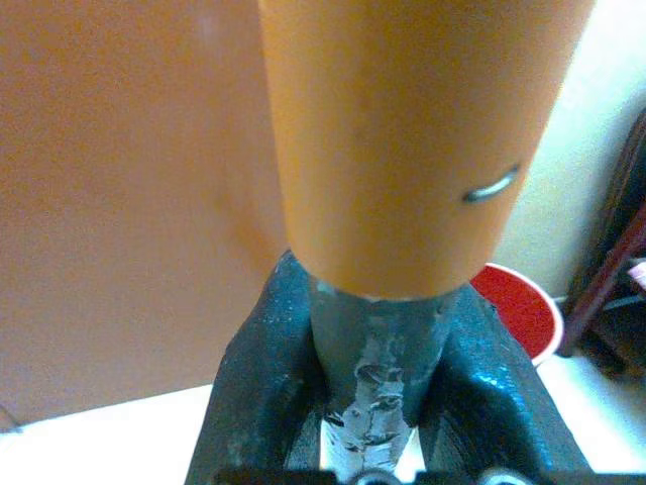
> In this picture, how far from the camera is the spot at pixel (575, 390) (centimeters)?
About 89.6 cm.
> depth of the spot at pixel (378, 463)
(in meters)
About 0.083 m.
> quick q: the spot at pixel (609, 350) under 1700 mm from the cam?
Yes.
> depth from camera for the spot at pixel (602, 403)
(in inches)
About 34.4 in.
